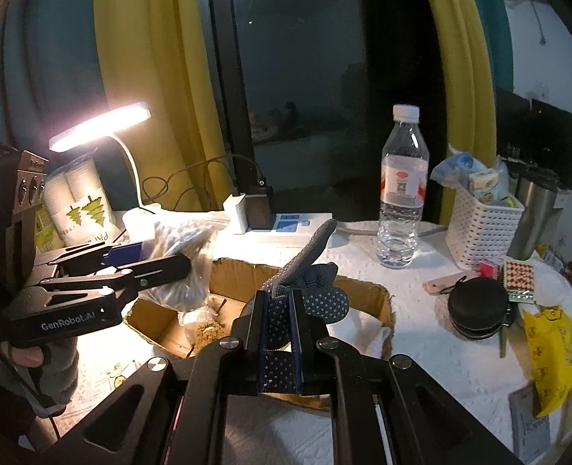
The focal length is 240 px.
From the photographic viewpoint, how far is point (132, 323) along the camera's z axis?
21.4cm

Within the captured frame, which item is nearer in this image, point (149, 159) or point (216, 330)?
point (216, 330)

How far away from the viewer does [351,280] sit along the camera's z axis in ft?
0.74

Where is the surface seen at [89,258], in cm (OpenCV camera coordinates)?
(-16.0, 2.1, 14.3)

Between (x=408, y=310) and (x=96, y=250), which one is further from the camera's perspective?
(x=408, y=310)

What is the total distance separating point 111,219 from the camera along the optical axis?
40.8cm

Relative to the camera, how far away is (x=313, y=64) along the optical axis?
0.64m

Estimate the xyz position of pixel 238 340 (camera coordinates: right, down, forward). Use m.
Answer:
(-0.017, 0.039, 0.077)

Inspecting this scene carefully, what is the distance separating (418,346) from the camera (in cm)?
21.5

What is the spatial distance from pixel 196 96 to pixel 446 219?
37.04 inches

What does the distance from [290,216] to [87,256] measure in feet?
1.12

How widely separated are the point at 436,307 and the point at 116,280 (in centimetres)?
33.4

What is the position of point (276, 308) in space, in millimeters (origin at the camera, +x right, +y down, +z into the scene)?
(-5, 39, 118)

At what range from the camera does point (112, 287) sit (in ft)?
0.35

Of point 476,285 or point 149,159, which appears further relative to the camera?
point 149,159

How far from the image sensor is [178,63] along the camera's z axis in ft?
1.45

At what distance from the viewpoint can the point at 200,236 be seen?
164 mm

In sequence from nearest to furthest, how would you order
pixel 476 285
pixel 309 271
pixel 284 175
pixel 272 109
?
pixel 309 271, pixel 476 285, pixel 272 109, pixel 284 175

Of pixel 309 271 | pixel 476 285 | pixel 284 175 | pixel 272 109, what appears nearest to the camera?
pixel 309 271

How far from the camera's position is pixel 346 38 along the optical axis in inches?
23.47

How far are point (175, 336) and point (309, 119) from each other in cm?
74.0

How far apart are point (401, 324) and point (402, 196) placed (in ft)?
0.51

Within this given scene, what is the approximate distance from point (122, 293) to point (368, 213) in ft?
3.18
